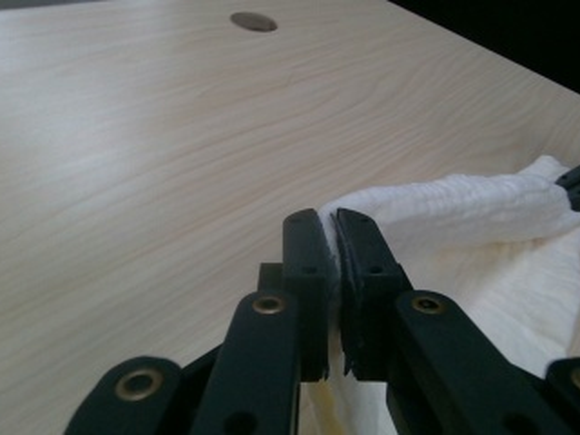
### Depth estimate for the surface at (20, 347), please. Measure in inches. Round it. Write numbers in words.
Six inches.

### Order the surface at (8, 260) and the surface at (319, 69) by distance to the camera: which is closest?
The surface at (8, 260).

### Camera distance of the surface at (484, 133), in inches? Round it. Write numbers in words.
Thirteen inches.

